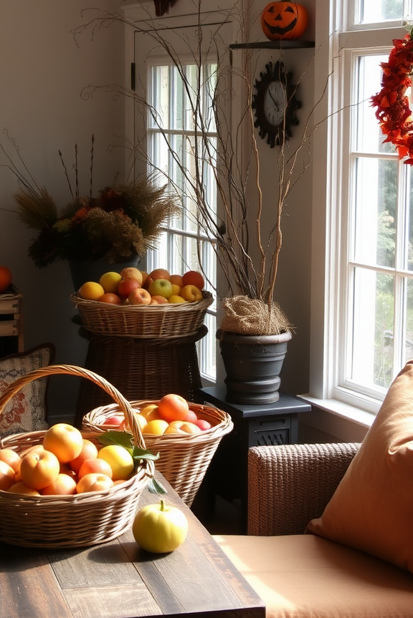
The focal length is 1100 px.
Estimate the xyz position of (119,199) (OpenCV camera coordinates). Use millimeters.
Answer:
(-377, -476, 4764)

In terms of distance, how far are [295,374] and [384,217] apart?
0.78 meters

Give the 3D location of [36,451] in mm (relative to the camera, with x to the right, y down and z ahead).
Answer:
(-346, 291, 2252)

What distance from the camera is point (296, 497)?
3.01 metres

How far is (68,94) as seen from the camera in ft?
17.9

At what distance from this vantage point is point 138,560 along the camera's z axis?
84.8 inches

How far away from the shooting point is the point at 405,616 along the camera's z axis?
95.7 inches

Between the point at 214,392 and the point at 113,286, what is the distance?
55 centimetres

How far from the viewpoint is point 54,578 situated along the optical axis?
205 cm

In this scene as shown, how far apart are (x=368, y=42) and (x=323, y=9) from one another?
0.25 metres

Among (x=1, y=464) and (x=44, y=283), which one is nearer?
(x=1, y=464)

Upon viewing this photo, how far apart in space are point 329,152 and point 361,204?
210 mm

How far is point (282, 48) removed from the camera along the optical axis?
3.82m

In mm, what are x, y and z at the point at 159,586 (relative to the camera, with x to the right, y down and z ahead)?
(-87, 515, 2032)

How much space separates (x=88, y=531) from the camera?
2.18 meters

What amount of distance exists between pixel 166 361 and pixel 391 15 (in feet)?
4.80

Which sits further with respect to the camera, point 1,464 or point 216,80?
point 216,80

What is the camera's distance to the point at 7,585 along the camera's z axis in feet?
6.60

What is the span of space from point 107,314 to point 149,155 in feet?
5.29

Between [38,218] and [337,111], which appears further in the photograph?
[38,218]

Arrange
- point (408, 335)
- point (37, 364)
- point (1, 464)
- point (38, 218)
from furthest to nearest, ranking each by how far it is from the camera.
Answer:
point (38, 218) > point (37, 364) > point (408, 335) > point (1, 464)

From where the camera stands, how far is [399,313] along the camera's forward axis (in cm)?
353

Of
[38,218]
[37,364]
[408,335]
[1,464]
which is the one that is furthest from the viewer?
[38,218]
